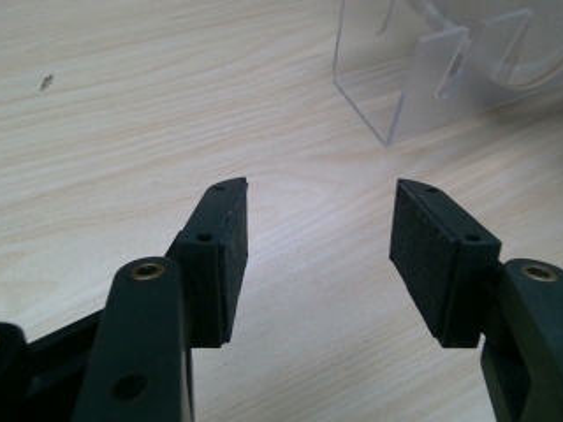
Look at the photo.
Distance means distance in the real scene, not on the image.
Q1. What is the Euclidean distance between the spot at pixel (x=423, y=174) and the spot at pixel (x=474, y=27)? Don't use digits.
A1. eight centimetres

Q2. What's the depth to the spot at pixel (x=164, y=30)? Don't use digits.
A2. twenty-eight centimetres

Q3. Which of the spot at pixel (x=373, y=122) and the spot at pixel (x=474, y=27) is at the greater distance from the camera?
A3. the spot at pixel (x=373, y=122)

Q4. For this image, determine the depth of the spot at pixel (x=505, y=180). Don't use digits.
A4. twenty-one centimetres

